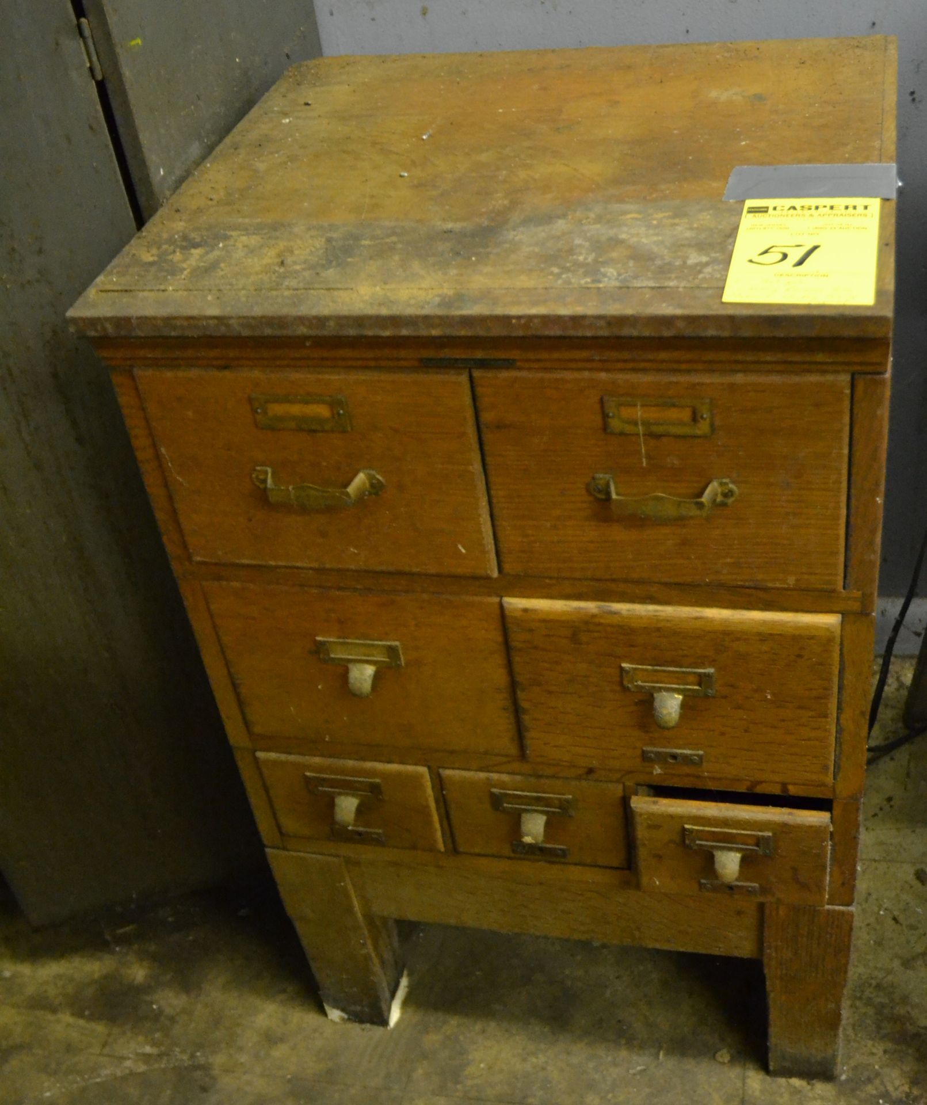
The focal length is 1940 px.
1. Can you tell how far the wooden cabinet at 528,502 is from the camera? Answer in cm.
Depth: 138.1 cm.
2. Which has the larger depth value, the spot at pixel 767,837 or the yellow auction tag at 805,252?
The spot at pixel 767,837.
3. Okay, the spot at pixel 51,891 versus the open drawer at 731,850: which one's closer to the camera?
The open drawer at 731,850 is the nearer one.
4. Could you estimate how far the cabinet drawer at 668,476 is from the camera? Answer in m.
Depth: 1.336 m.
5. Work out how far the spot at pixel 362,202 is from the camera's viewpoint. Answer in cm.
Approximately 146.3 cm.
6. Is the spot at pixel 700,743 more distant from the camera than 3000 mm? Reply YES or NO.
NO
